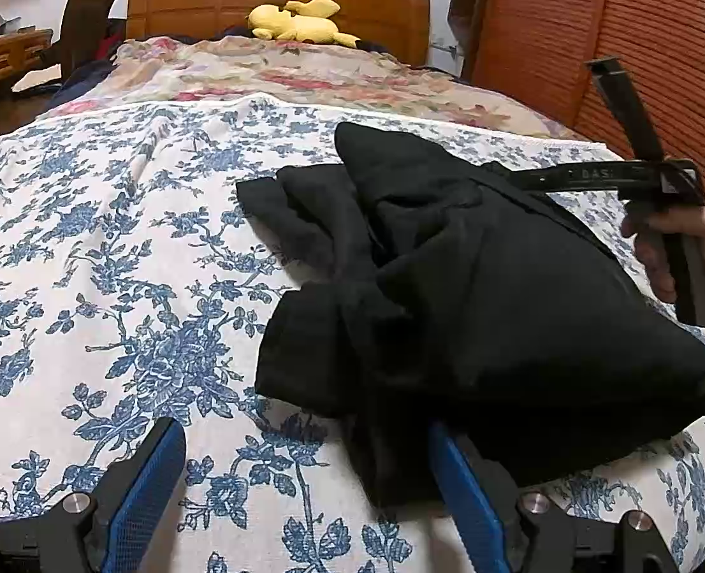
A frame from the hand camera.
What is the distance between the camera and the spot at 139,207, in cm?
Close to 28.1 centimeters.

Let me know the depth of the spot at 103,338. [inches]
Maybe 6.3 inches.

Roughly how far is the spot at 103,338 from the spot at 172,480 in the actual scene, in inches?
I get 3.8 inches.

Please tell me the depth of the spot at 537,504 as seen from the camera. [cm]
Looks like 7.1 centimeters.

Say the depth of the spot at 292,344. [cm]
It's 13.3 centimeters away.

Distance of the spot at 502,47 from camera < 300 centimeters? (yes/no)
Yes.

